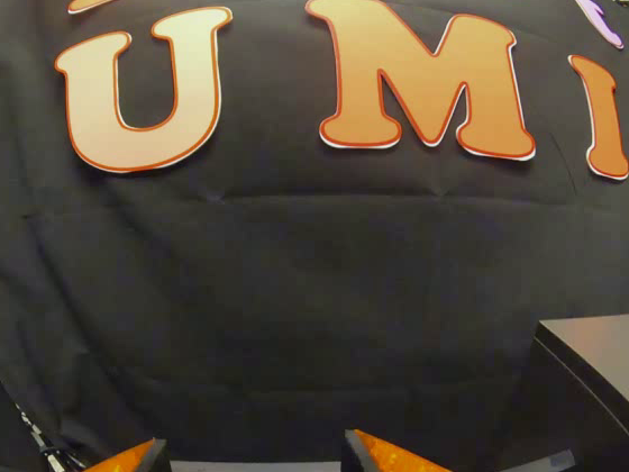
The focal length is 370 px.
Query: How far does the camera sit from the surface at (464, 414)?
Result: About 61.2cm
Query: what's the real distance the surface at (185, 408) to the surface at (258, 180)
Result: About 50.8cm
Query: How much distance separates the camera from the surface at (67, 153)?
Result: About 53.0cm
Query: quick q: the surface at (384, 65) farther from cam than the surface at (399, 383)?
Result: No
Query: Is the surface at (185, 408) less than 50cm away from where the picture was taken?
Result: No
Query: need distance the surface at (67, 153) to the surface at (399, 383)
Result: About 75.6cm
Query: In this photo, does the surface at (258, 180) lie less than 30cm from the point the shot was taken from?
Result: No
